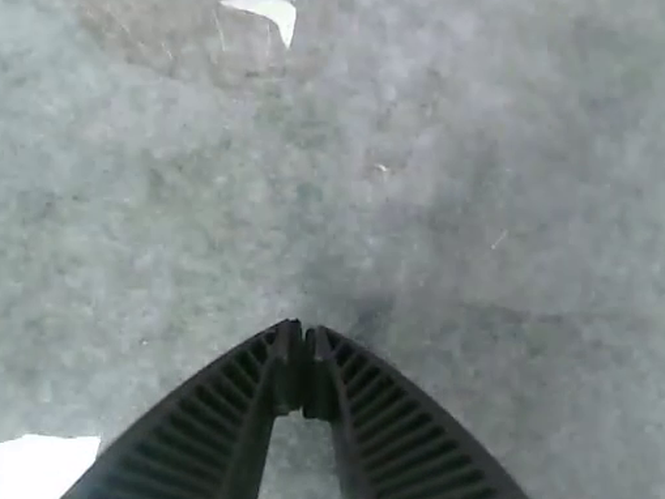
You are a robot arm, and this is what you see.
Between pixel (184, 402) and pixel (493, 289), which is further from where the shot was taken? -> Pixel (493, 289).
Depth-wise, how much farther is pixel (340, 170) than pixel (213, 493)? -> 5.8 cm.
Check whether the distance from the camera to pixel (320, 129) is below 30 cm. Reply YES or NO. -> YES.
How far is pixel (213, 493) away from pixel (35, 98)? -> 10.6 cm.
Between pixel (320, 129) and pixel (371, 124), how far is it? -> 1.3 cm.
